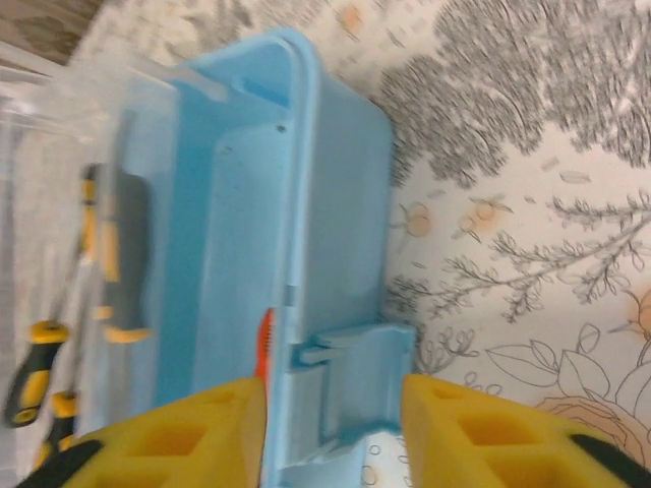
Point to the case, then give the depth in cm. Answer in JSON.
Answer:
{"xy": [346, 183], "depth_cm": 15.2}

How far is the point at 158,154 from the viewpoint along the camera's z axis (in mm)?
166

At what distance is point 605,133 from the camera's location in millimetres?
136

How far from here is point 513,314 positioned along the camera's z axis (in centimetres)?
15.3

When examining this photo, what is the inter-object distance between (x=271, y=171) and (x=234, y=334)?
10.3 centimetres

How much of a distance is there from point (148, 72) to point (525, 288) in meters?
0.173

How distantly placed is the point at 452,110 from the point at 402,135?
2.5 centimetres

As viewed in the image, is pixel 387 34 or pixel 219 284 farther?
pixel 219 284

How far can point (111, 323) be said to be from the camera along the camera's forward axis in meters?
0.144

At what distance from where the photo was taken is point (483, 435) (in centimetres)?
7.2

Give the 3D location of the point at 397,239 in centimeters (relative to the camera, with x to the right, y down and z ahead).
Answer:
(3.2, -0.2, 18.7)

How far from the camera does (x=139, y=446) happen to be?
0.207 feet

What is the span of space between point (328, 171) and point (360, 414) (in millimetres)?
97

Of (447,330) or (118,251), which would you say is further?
(447,330)

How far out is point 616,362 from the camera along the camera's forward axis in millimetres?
131

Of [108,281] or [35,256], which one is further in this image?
[35,256]

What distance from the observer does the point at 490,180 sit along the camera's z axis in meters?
0.160

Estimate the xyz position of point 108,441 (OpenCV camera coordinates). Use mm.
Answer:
(-35, 32, 63)

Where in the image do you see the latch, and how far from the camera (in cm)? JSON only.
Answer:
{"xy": [351, 371], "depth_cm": 15.1}
